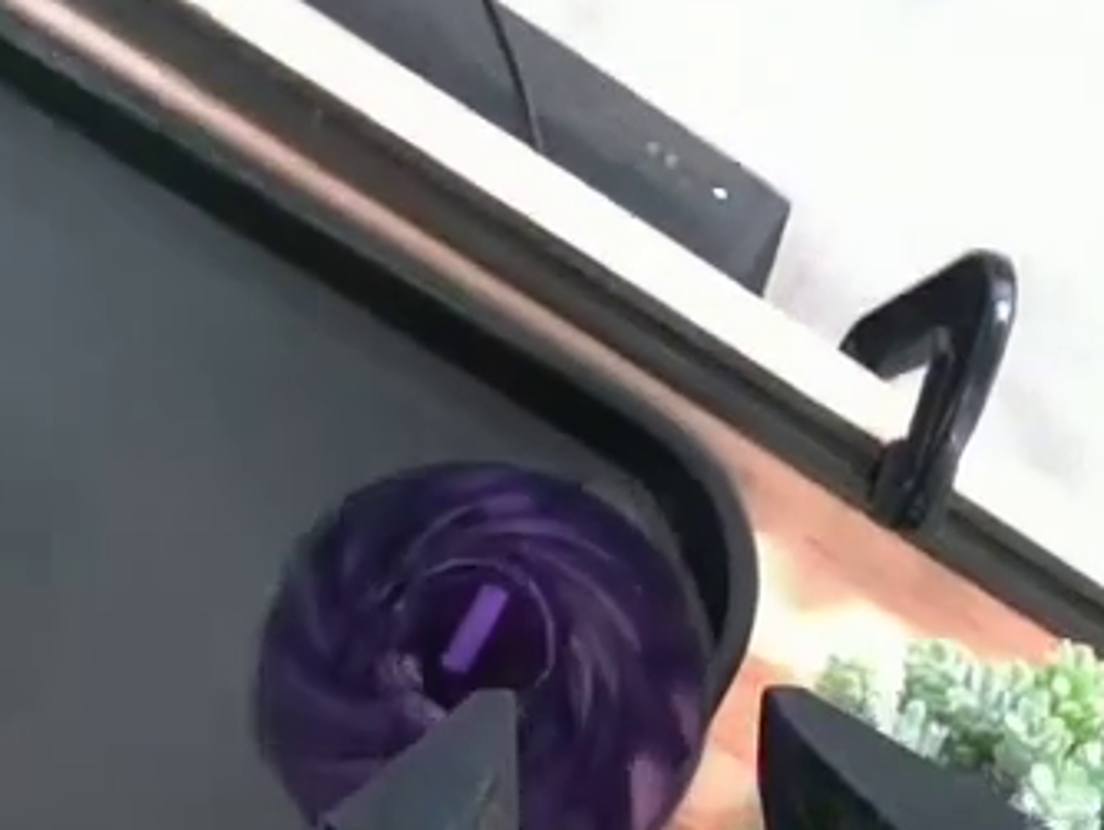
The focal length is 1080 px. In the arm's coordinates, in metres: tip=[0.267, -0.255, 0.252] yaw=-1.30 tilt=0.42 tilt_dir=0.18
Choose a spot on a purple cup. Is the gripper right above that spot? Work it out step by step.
Purple cup: at (474, 580)
Spot straight below the gripper: (581, 670)
Offset right in the picture ≈ -0.021 m
Offset up in the picture ≈ 0.017 m
Picture right, in the arm's axes = (cos(yaw), sin(yaw)) = (cos(-1.30), sin(-1.30)) = (0.267, -0.964)
Picture up, in the arm's axes = (-sin(yaw), cos(yaw)) = (0.964, 0.267)
Move = offset right × picture right + offset up × picture up = -0.021 × (0.267, -0.964) + 0.017 × (0.964, 0.267) = (0.011, 0.025) m
Target = tip + move = (0.267, -0.255) + (0.011, 0.025) = (0.278, -0.230) m
Distance to move = √(0.011² + 0.025²) = 0.027 m
Lined up (within 0.02 m)? 0.027 ≥ 0.02, so no
